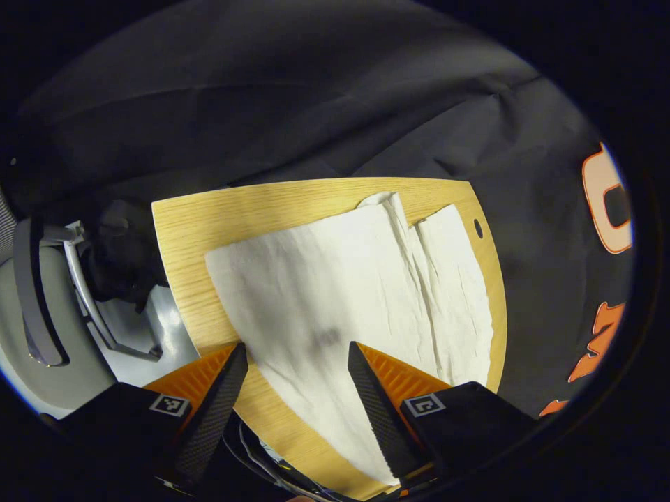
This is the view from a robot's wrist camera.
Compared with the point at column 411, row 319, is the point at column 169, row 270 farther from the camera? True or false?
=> False
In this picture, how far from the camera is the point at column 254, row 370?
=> 14.1 cm
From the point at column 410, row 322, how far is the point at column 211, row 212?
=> 25.1 cm
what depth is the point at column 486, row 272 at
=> 50.0 cm
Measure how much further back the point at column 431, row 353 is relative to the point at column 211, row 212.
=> 11.1 cm
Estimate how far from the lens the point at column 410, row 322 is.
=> 24.9 cm
